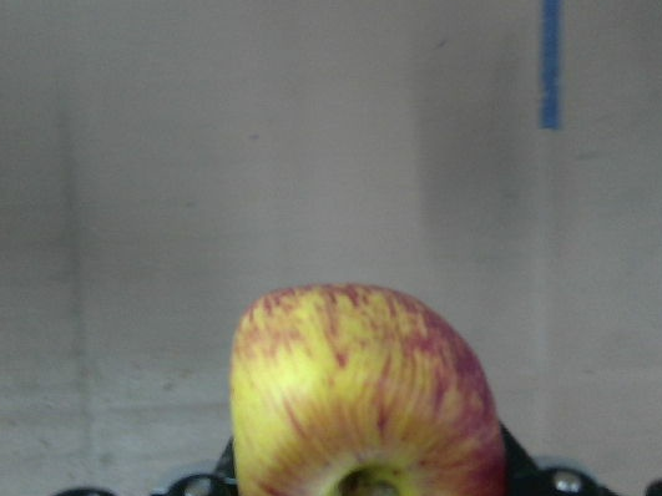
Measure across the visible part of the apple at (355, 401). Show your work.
True span ~ 5.0 cm
Opposite edges: (231, 401), (493, 401)
Span in pixels = 493 - 231 = 262 px
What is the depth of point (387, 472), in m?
0.106
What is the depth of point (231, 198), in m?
0.308
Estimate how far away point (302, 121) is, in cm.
30.5
